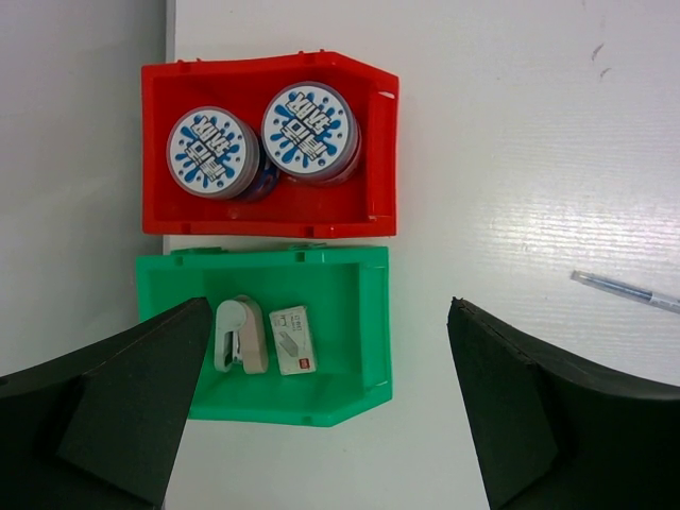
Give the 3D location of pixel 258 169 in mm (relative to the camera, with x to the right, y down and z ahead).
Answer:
(-62, -63, 303)

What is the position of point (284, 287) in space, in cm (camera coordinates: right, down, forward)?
(-5.1, 2.8, 35.9)

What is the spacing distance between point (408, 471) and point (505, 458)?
0.940 ft

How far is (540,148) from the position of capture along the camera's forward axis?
1.054ft

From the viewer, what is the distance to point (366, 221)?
29.9 centimetres

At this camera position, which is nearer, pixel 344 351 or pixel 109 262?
pixel 344 351

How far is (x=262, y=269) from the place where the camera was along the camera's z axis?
36.2 centimetres

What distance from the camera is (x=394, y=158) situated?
30.8cm

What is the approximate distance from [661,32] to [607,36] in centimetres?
3.6

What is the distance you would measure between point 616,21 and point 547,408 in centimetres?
35.0

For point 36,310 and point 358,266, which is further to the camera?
point 36,310

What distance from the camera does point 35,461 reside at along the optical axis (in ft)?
0.220

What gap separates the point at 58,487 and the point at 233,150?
0.240 metres

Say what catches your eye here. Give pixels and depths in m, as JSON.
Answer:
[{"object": "red bin", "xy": [383, 159], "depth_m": 0.302}, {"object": "beige eraser", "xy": [242, 335], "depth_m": 0.340}, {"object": "green bin", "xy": [367, 319], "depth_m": 0.303}]

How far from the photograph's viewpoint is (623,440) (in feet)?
0.184

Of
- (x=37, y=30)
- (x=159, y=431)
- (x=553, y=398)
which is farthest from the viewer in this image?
(x=37, y=30)

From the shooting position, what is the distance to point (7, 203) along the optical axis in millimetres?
309

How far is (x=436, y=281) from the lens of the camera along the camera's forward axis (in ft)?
1.112
